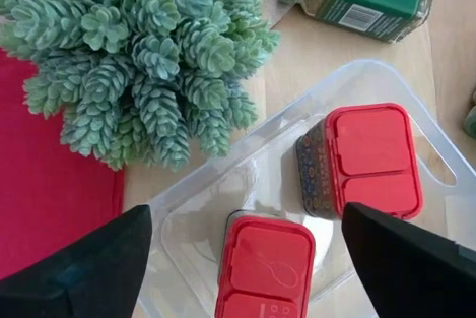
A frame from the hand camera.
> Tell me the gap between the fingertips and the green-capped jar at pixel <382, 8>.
I'd put it at 0.213 meters.
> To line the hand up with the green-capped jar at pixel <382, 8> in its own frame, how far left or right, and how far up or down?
Move 0.110 meters to the right and 0.078 meters up.
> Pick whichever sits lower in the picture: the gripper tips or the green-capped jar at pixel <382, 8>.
In the picture, the gripper tips appear lower than the green-capped jar at pixel <382, 8>.
